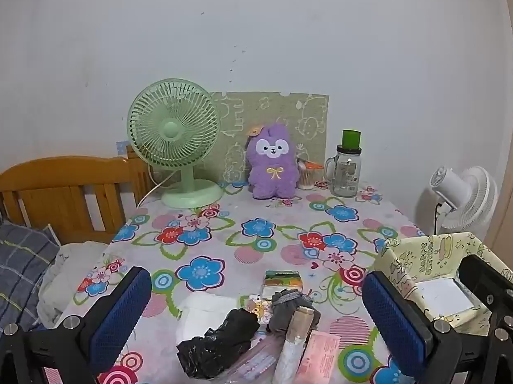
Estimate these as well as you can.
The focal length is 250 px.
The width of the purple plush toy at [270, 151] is thirteen centimetres.
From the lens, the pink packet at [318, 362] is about twenty-four centimetres away.
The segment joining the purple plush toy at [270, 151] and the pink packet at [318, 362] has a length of fifty-five centimetres.
